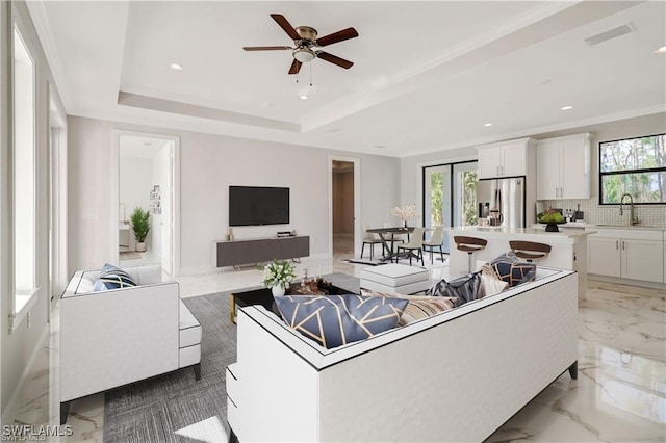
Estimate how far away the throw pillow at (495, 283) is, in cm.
181.5
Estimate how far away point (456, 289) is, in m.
1.848
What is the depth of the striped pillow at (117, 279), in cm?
202.5
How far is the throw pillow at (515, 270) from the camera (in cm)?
211.7
